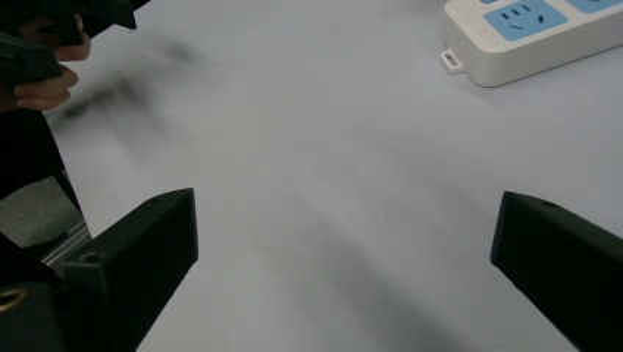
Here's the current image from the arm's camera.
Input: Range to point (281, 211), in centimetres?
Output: 20.5cm or so.
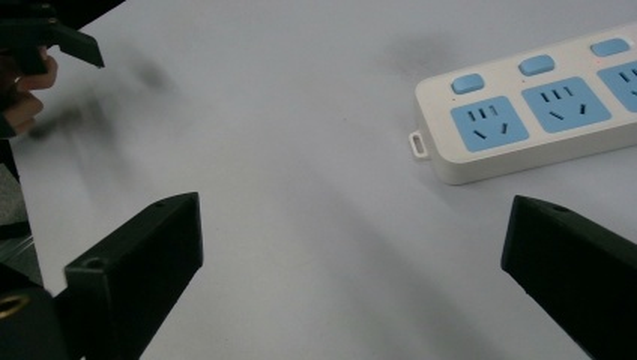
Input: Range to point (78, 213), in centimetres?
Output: 28.2cm or so.
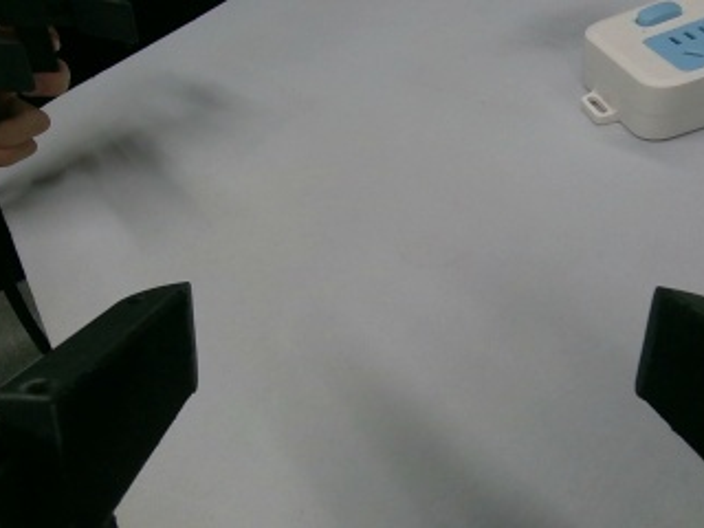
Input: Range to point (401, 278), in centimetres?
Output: 20.7cm or so.
